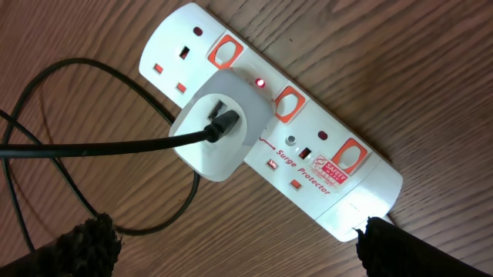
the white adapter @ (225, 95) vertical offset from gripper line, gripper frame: 3.5 centimeters up
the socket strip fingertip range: 9.1 centimeters
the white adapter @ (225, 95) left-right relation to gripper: left
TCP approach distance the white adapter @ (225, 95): 6.5 centimeters
